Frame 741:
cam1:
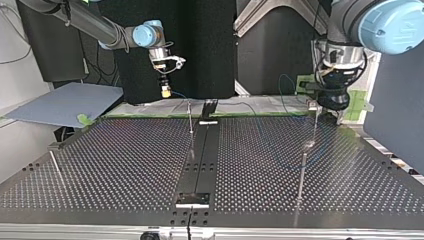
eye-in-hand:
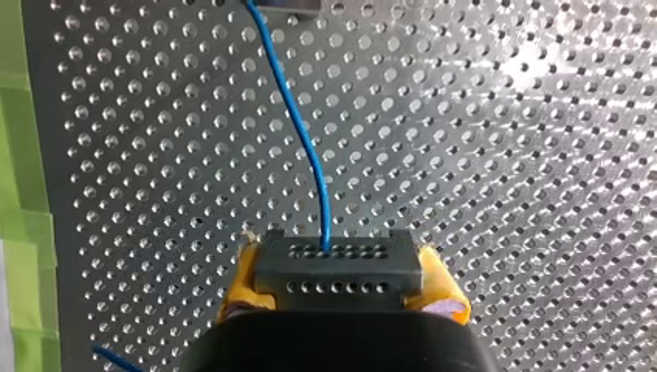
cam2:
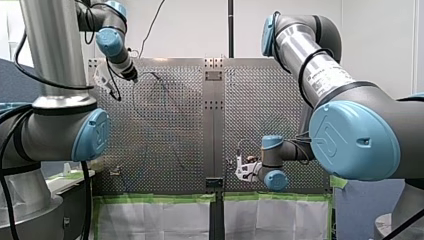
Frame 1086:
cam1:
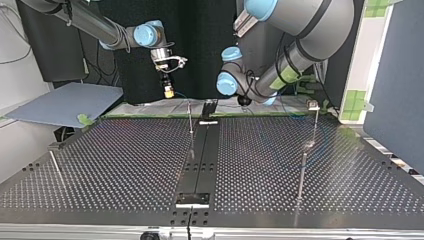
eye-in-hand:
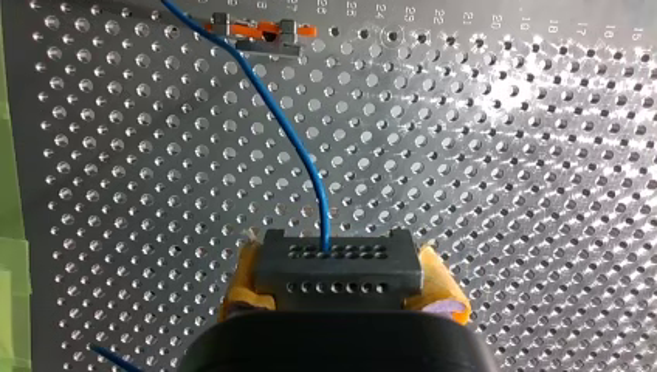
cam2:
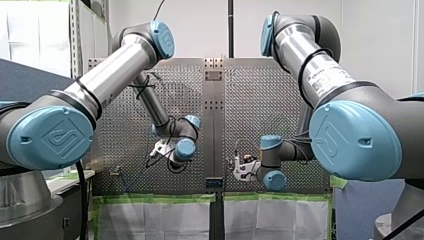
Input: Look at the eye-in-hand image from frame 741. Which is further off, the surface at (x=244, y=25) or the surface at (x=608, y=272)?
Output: the surface at (x=608, y=272)
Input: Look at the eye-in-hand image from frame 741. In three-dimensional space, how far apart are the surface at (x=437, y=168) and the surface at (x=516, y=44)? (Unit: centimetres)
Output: about 9.9 cm
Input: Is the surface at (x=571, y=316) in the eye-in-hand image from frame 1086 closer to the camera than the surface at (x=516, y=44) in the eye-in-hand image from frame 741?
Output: no
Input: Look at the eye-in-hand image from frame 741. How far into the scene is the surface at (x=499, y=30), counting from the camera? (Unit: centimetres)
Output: about 31.7 cm
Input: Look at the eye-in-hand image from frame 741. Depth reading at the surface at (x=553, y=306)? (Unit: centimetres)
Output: about 38.5 cm
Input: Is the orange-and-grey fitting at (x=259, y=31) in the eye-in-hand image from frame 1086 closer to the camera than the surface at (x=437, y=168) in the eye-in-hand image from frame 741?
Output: yes
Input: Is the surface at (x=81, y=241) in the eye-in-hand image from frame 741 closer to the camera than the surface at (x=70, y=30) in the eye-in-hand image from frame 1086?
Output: no
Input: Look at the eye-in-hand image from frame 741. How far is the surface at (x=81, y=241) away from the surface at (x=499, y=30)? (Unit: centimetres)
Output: about 34.7 cm
